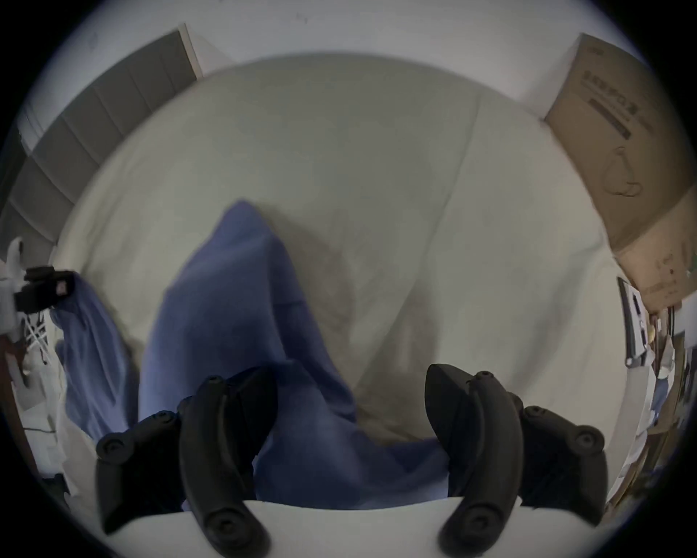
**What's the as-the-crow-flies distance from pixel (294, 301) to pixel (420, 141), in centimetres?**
20.7 cm

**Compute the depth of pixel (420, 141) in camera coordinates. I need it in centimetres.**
18.4 cm

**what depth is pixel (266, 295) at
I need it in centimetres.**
11.5 cm

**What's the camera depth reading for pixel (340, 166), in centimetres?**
16.5 cm

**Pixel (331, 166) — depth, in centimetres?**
16.5 cm

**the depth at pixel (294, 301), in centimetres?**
12.5 cm

